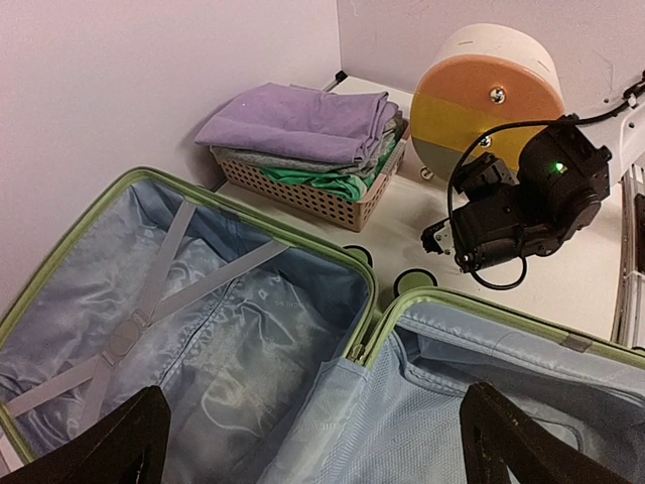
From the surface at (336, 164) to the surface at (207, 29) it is 316 millimeters.
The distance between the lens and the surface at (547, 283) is 430 millimeters.
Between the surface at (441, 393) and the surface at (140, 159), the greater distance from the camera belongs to the surface at (140, 159).
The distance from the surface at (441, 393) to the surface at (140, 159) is 537 millimeters.
